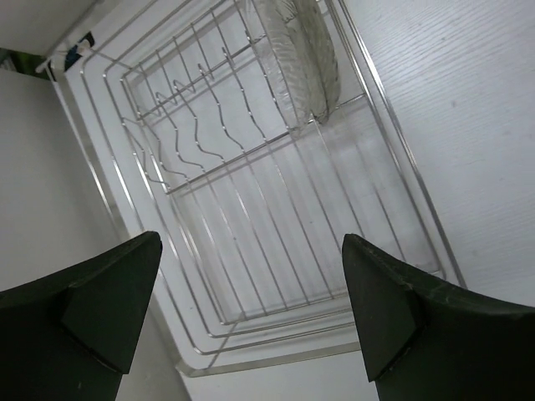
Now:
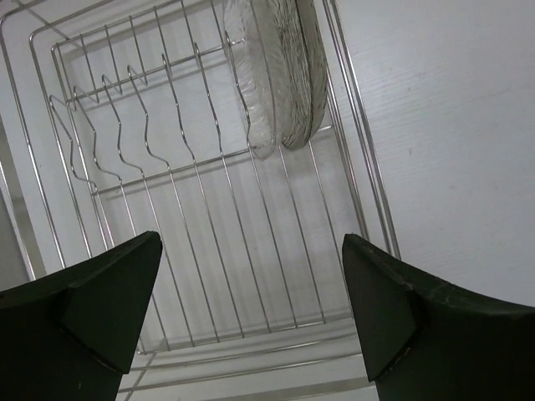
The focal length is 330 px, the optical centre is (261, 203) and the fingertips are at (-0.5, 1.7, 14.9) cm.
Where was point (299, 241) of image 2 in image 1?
[349, 212]
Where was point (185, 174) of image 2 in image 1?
[240, 164]
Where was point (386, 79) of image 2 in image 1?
[416, 35]
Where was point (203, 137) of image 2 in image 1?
[248, 128]
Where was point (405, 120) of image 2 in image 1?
[444, 72]
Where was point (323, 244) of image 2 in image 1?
[373, 210]
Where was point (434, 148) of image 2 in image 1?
[479, 95]
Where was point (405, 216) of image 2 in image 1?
[457, 171]
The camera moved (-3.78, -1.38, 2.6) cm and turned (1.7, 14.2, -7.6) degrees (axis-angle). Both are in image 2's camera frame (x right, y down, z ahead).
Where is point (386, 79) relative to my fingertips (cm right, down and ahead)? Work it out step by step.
In image 1: (416, 35)
Lens distortion: small
Corrected for the turn = (416, 35) rotated by (-1.7, -14.2, 7.6) degrees = (341, 75)
Parallax in x = 341 - 386 = -45 px
Pixels from centre = 341 - 261 = 80 px
Depth = (focal length * move right - pixels from centre * move ahead) / parallax = (330 * (-3.78) - 80 * 2.6) / (-45) = (-1247.4 - 208) / (-45) = -1455.4 / (-45) = 32.3 cm
Right of the camera ~ 12.5 cm
Down from the camera ~ -12.3 cm
From the fingertips = (right, down, depth) - fingertips = (12.5, -12.3, 32.3) - (-0.5, 1.7, 14.9) = (13.0, -14.0, 17.4) cm
Is that point where the fingertips would close? no
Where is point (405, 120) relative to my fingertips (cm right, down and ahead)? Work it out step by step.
In image 1: (444, 72)
Lens distortion: small
Corrected for the turn = (444, 72) rotated by (-1.7, -14.2, 7.6) degrees = (360, 113)
Parallax in x = 360 - 405 = -45 px
Pixels from centre = 360 - 261 = 99 px
Depth = (focal length * move right - pixels from centre * move ahead) / parallax = (330 * (-3.78) - 99 * 2.6) / (-45) = (-1247.4 - 257.4) / (-45) = -1504.8 / (-45) = 33.4 cm
Right of the camera ~ 14.8 cm
Down from the camera ~ -8.5 cm
From the fingertips = (right, down, depth) - fingertips = (14.8, -8.5, 33.4) - (-0.5, 1.7, 14.9) = (15.3, -10.2, 18.5) cm
Is that point where the fingertips would close? no
